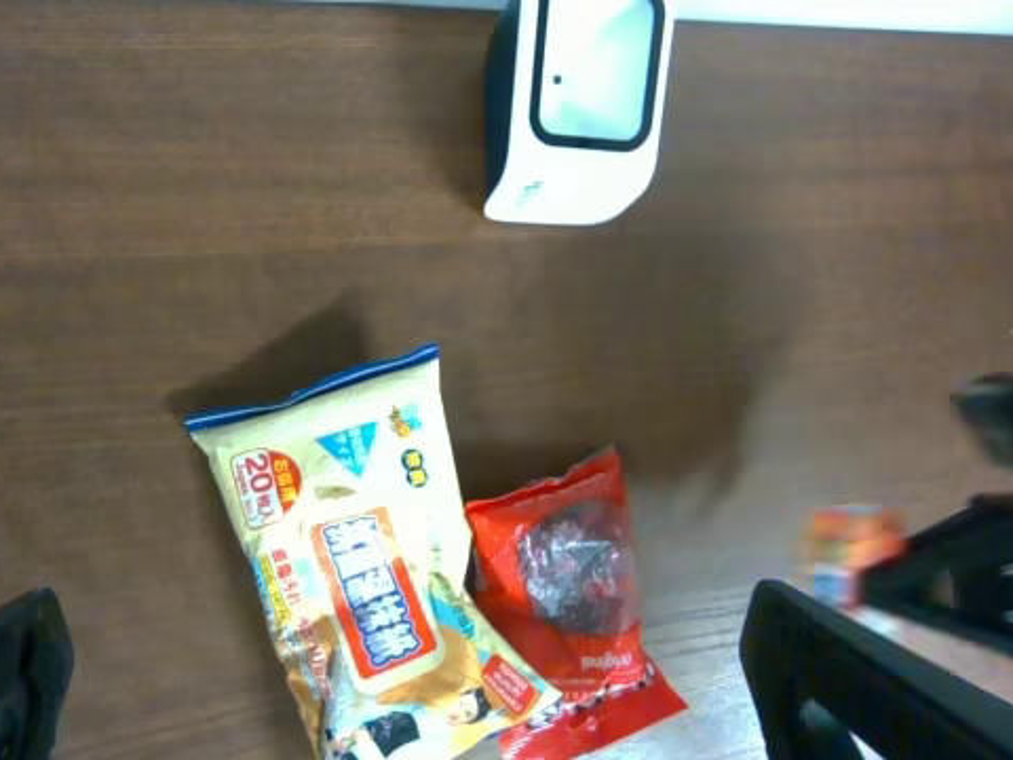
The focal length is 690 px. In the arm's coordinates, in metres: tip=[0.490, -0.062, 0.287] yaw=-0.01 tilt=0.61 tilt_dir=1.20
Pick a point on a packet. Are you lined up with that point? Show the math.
Packet: at (412, 682)
Going straight down, the gripper lands at: (283, 504)
Offset right in the picture ≈ 0.065 m
Offset up in the picture ≈ -0.087 m
Picture right, in the arm's axes = (cos(yaw), sin(yaw)) = (cos(-0.01), sin(-0.01)) = (1.000, -0.010)
Picture up, in the arm's axes = (-sin(yaw), cos(yaw)) = (0.010, 1.000)
Move = offset right × picture right + offset up × picture up = 0.065 × (1.000, -0.010) + (-0.087) × (0.010, 1.000) = (0.064, -0.088) m
Goal = tip + move = (0.490, -0.062) + (0.064, -0.088) = (0.554, -0.150) m
Length of the move = √(0.064² + (-0.088)²) = 0.109 m
Lined up (within 0.02 m)? 0.109 ≥ 0.02, so no
